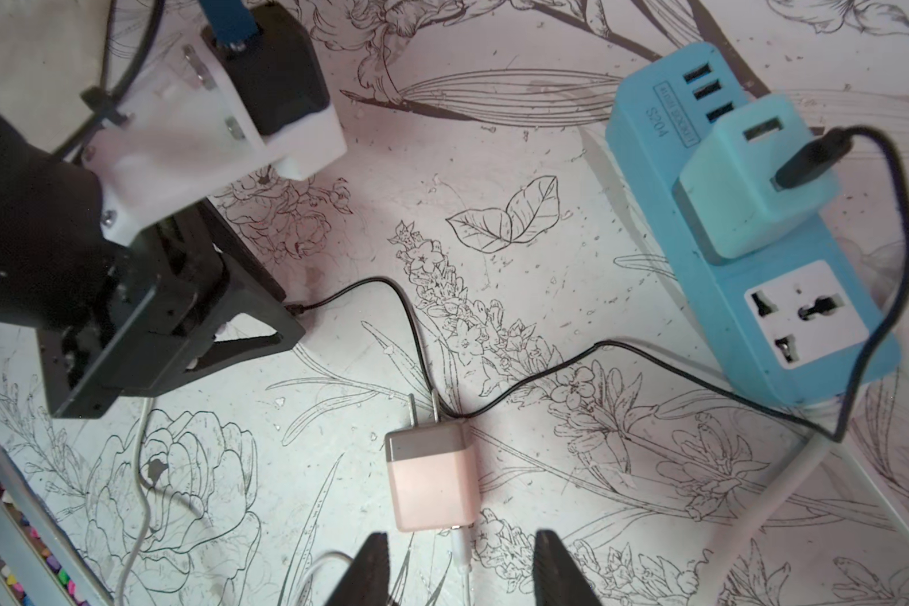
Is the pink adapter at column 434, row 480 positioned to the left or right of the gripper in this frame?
left
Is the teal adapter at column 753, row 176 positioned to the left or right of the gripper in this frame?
right
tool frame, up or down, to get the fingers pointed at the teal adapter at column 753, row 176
up
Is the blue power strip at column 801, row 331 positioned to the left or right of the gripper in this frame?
right
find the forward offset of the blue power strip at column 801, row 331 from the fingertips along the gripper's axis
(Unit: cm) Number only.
8.0
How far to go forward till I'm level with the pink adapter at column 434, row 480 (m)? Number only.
0.073
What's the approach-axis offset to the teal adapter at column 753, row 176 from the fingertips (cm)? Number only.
7.3
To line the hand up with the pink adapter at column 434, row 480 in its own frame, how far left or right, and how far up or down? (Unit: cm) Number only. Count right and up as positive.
(-1.3, -5.1)
